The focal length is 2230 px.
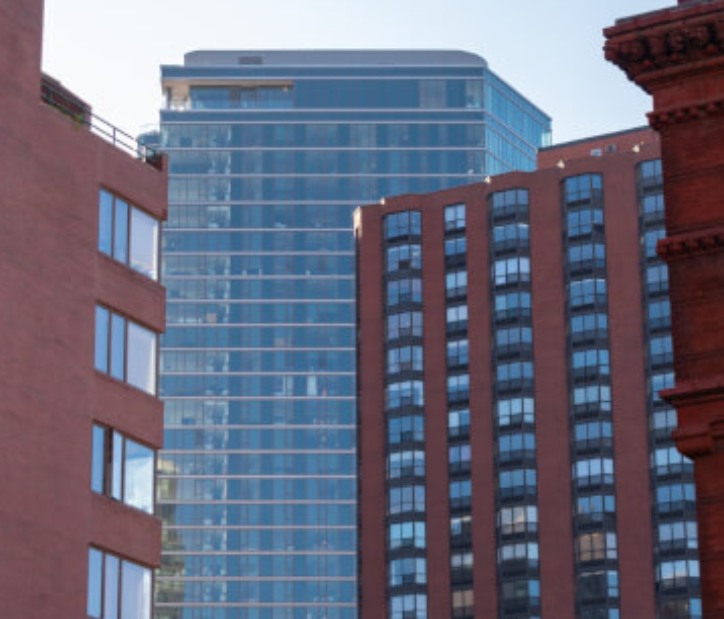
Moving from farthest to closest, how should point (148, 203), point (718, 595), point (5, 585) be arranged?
1. point (148, 203)
2. point (5, 585)
3. point (718, 595)

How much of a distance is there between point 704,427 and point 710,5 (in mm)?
5874

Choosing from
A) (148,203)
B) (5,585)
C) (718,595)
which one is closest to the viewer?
(718,595)

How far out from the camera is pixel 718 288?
95.3 feet

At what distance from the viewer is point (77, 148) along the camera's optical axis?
65.5m

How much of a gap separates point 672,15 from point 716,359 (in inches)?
193

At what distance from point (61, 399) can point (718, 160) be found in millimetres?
35346

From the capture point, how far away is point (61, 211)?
6408 centimetres

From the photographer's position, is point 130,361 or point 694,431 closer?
point 694,431

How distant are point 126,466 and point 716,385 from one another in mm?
38627

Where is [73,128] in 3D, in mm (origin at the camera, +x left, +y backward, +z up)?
(8445, -65507, 5307)

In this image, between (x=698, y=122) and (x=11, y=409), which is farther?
(x=11, y=409)

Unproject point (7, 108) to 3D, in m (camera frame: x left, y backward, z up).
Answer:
(9.97, -62.82, 5.66)

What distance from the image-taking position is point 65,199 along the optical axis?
211 feet

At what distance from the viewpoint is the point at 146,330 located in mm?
67300

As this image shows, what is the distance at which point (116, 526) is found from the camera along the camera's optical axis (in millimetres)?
63706

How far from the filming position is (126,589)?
63997 mm

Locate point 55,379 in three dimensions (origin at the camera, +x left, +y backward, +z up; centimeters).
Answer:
(849, -6213, -193)

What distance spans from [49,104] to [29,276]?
6674 mm

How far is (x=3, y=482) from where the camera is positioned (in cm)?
5913

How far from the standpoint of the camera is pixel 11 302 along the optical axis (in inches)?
2403

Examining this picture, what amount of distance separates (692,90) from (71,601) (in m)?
35.0

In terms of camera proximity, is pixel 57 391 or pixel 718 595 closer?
pixel 718 595
